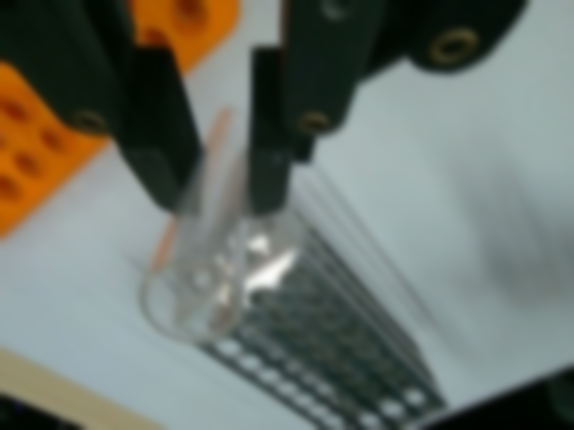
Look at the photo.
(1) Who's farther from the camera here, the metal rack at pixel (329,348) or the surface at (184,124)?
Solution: The metal rack at pixel (329,348)
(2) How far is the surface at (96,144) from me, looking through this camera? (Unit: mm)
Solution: 193 millimetres
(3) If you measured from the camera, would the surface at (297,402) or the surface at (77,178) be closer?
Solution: The surface at (77,178)
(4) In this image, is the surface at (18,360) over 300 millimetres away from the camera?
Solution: Yes
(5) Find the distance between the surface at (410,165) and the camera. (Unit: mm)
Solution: 288 millimetres
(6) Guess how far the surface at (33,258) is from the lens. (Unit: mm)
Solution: 285 millimetres
